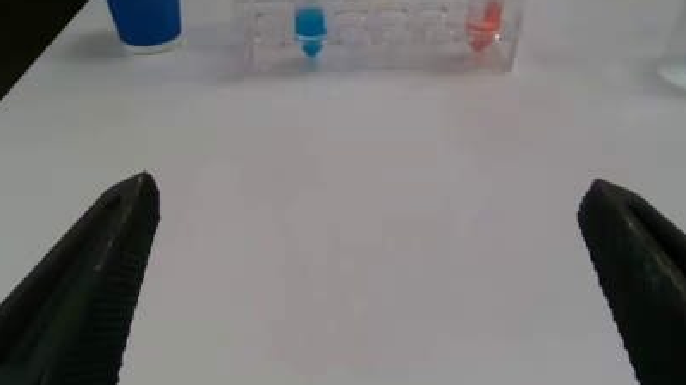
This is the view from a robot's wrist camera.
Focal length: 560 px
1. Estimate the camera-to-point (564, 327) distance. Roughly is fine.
279 mm.
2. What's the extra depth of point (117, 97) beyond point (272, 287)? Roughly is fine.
163 mm.
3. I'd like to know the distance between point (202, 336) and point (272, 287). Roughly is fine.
45 mm.
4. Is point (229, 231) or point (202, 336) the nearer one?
Point (202, 336).
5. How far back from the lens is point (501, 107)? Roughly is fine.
446 mm.
